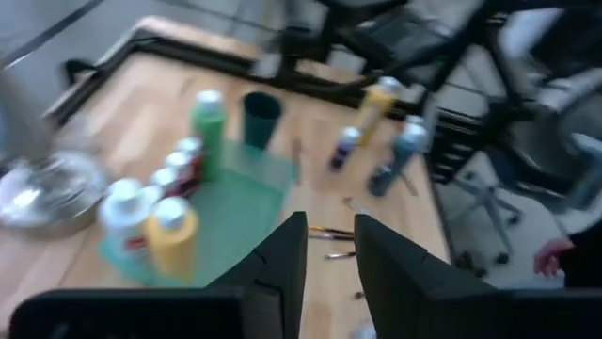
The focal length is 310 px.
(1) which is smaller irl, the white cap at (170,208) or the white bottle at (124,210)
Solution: The white cap
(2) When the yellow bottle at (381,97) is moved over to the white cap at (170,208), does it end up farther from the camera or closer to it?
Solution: Closer
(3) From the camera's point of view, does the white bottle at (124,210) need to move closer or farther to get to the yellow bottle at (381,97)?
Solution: Farther
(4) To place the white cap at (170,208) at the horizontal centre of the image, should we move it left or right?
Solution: Right
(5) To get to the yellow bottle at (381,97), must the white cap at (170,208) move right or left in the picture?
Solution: Right
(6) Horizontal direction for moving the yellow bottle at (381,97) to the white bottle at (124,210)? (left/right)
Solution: Left
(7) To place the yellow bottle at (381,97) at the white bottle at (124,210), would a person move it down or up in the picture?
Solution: Down
